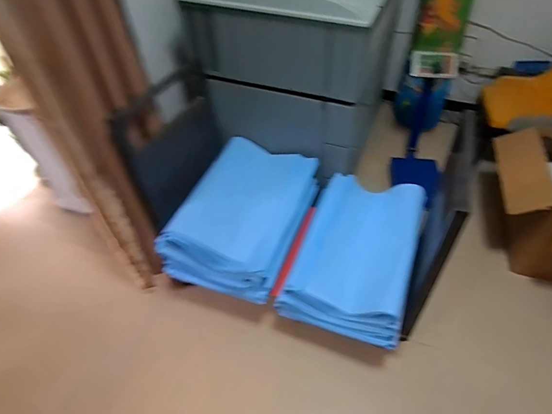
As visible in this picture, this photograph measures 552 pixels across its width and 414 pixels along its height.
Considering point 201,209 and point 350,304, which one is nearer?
point 350,304

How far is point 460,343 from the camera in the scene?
214.4 cm

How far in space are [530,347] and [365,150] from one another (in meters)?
1.644

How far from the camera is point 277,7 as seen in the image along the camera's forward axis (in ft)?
4.222

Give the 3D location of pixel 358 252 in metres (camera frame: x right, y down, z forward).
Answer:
(0.345, 0.187, 1.450)

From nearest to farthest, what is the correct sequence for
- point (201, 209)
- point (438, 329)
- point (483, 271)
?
point (201, 209) → point (483, 271) → point (438, 329)

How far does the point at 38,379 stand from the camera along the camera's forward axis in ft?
5.642

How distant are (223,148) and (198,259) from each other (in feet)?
1.850

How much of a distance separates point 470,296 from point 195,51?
2.035 meters

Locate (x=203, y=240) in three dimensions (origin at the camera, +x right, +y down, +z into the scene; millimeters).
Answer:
(-280, 132, 1430)

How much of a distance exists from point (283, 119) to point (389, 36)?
1467 mm

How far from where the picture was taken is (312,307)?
1336 millimetres

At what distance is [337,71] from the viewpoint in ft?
4.481

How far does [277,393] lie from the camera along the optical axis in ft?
6.346

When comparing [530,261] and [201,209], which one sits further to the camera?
[530,261]

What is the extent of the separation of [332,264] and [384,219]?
314mm

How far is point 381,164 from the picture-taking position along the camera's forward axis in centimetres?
250.9

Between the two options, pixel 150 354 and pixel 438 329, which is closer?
pixel 150 354

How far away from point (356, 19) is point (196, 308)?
154.5cm

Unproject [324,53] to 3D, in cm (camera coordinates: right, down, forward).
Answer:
(19.0, -59.0, 134.7)

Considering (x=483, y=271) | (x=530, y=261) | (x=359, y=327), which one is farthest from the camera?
(x=483, y=271)

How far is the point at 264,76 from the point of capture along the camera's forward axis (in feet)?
4.917

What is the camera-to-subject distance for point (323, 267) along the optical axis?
143.6 centimetres
